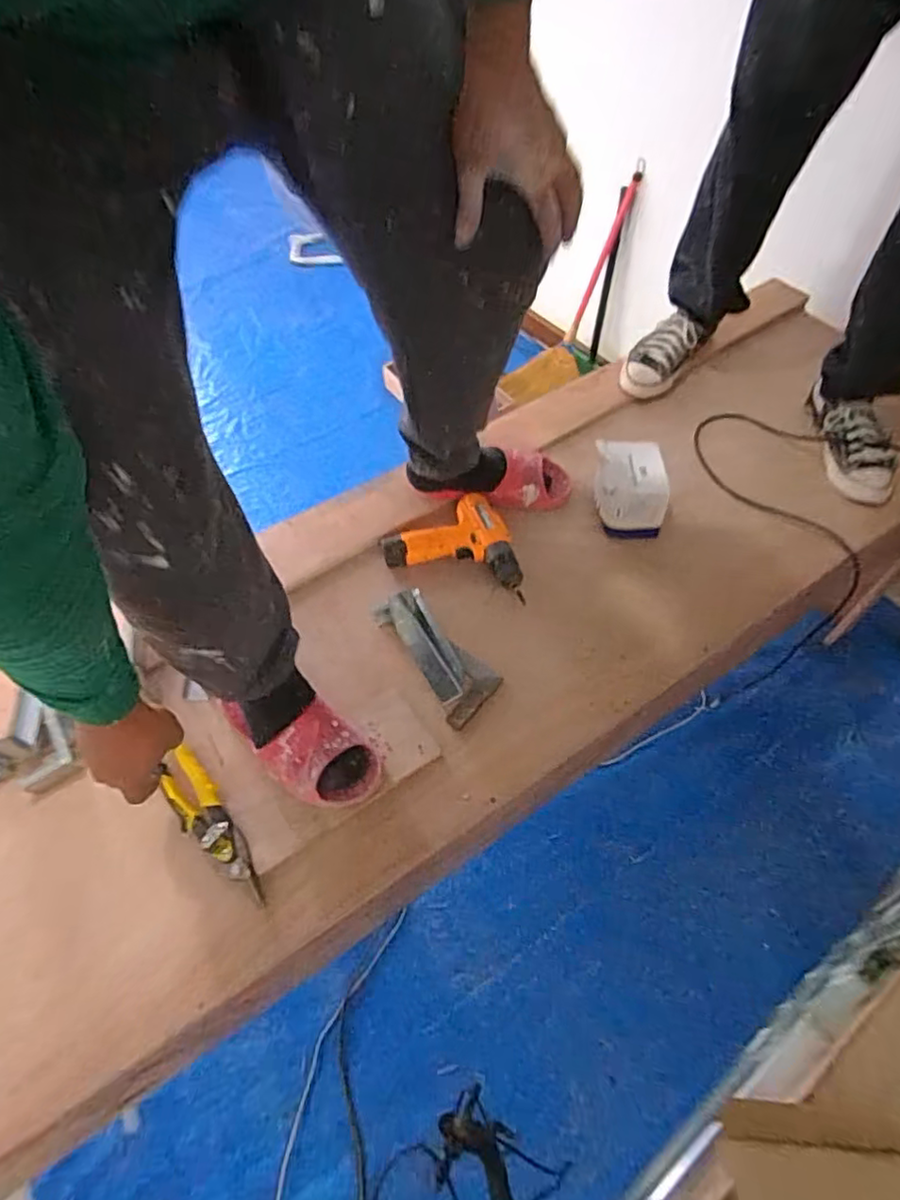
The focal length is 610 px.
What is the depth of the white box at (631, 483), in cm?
102.5
